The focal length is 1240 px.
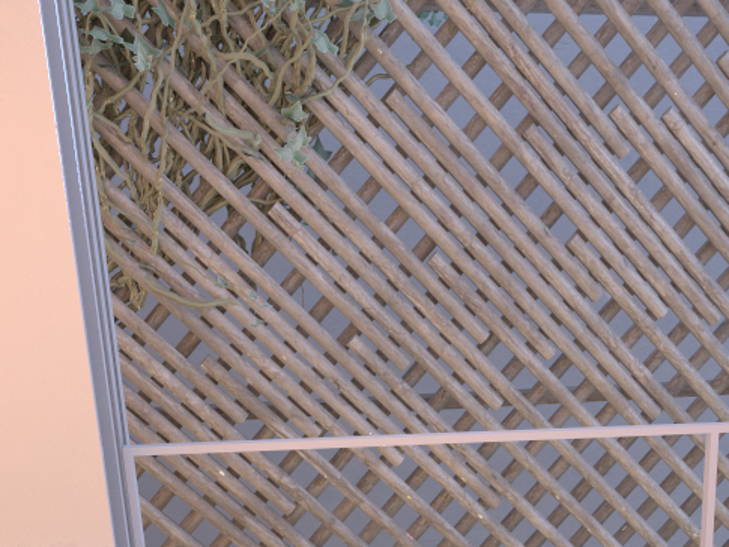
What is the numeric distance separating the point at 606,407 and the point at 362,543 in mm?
646

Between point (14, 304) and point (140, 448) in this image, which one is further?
point (140, 448)

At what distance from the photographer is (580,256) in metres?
2.81

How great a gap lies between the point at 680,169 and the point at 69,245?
1981 mm

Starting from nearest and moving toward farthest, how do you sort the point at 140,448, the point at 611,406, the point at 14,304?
the point at 14,304 → the point at 140,448 → the point at 611,406

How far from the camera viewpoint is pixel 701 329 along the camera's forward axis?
286cm

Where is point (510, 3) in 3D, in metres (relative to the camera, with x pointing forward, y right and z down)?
(2.77, 0.29, -0.49)

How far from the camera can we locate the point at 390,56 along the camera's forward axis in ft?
8.97

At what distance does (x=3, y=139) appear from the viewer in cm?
109

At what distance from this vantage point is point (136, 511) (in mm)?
1199

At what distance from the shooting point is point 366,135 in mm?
2733

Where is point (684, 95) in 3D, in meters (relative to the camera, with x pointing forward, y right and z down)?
(2.83, 0.67, -0.35)

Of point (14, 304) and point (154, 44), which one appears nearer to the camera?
point (14, 304)

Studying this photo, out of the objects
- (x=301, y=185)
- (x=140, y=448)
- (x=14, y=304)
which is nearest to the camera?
(x=14, y=304)

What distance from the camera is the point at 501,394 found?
2.90 metres

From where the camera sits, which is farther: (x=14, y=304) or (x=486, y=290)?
(x=486, y=290)

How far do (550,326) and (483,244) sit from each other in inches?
8.8

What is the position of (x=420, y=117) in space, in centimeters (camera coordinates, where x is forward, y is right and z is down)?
(275, 12, -28)

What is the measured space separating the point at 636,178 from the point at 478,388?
561 millimetres

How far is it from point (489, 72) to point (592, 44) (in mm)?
1319

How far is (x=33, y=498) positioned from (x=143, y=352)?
5.19 ft

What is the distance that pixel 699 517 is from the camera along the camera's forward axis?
165 inches

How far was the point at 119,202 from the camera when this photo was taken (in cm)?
266
